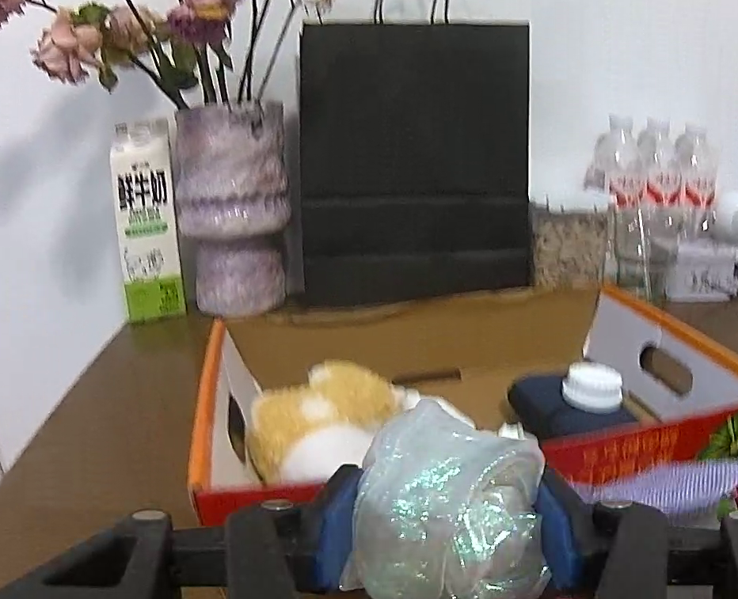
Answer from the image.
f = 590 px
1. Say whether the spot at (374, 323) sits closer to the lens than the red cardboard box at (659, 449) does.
Nope.
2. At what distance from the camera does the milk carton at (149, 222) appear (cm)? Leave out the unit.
65.2
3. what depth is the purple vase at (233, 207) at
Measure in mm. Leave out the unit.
625
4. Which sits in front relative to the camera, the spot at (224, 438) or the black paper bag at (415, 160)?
spot at (224, 438)
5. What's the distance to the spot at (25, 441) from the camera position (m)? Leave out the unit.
0.836
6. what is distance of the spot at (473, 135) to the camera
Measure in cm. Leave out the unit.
62.3
